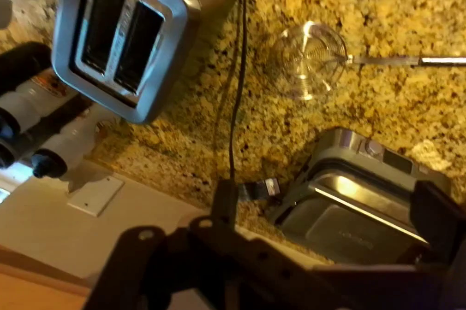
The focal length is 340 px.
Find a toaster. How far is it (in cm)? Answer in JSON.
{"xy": [134, 44], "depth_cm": 50.0}
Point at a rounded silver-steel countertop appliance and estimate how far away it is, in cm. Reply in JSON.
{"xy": [341, 214], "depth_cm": 65.4}
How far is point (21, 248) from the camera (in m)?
0.640
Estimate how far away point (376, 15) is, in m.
0.563
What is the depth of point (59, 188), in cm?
74.9
